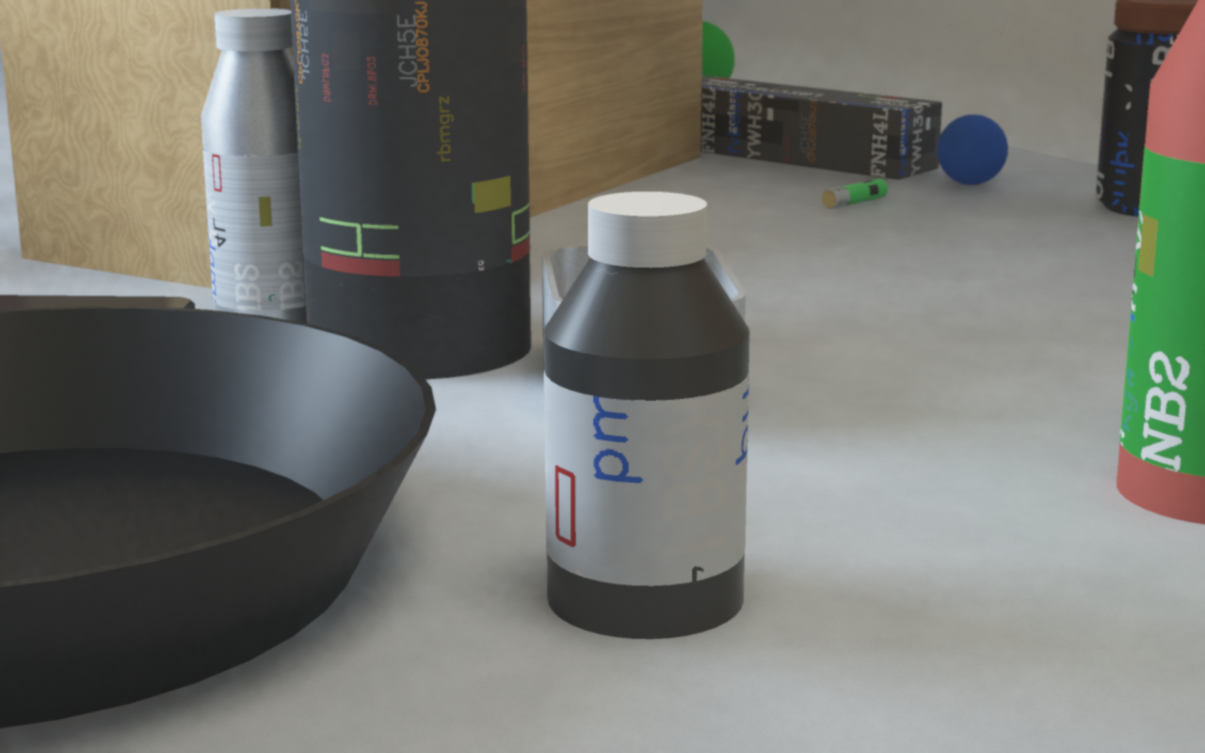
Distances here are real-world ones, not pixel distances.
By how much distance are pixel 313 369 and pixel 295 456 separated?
0.094 feet

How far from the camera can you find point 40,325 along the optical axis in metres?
0.608

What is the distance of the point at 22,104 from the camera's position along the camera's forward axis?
2.775 feet

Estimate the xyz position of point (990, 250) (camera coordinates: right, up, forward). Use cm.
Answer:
(18.8, 6.1, 88.4)

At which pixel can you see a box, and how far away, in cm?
[820,127], 108.1 cm

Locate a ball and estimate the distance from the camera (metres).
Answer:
(972, 149), 1.017 metres

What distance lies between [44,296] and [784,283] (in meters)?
0.322

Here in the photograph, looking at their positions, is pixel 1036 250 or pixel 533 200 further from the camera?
pixel 533 200

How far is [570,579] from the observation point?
0.474 m

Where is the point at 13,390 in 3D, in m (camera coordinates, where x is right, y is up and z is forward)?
(-0.194, -0.004, 0.601)

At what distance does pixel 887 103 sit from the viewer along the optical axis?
106.9 cm

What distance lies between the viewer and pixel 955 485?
577 millimetres

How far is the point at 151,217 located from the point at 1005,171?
1.680 ft

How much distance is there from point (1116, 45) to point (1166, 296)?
444 mm

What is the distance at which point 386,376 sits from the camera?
1.809 feet

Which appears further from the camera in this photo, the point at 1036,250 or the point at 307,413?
the point at 1036,250

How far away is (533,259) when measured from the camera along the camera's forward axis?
86.9 centimetres

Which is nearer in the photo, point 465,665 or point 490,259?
point 465,665

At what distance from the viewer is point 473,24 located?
0.654 m
